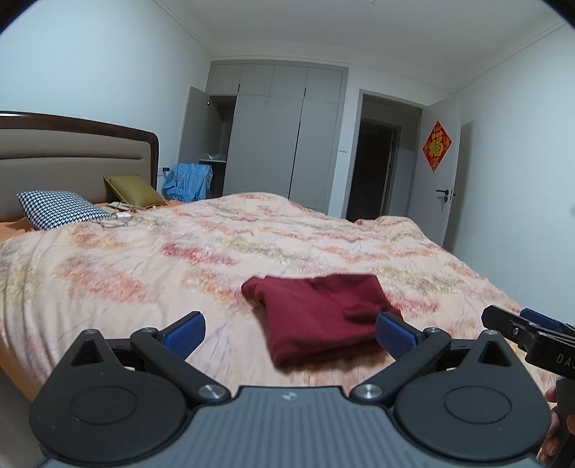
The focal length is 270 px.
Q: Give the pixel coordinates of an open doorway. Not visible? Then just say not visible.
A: column 377, row 170
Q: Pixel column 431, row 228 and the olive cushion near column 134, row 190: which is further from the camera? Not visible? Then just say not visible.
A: pixel column 431, row 228
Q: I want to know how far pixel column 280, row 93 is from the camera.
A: approximately 281 cm
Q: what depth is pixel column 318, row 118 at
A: approximately 284 cm
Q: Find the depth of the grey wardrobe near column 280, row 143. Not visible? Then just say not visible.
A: approximately 295 cm
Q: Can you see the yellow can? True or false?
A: false
